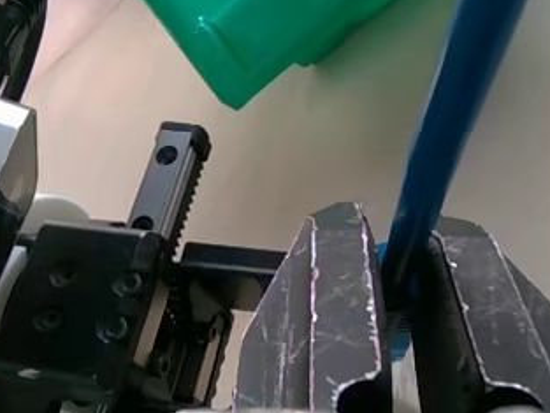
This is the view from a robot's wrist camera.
From the viewpoint of this photo, the spot at pixel (6, 104) is 11.4 cm away.
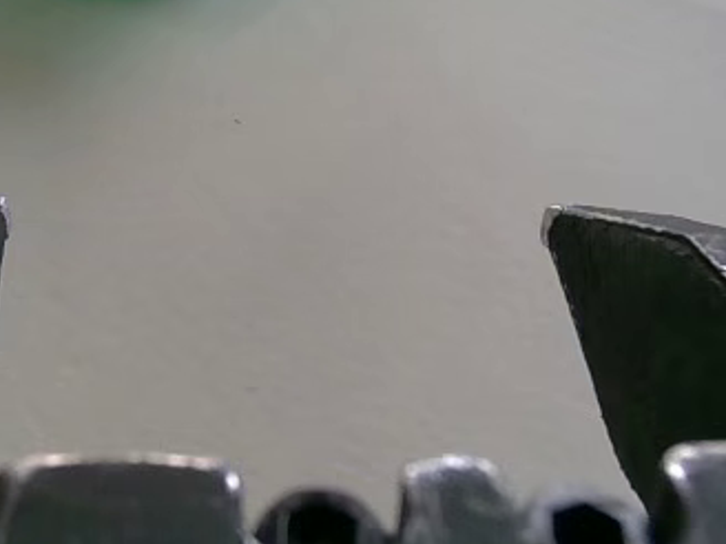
From the viewpoint of this photo, the spot at pixel (175, 175) is 22.0 cm away.
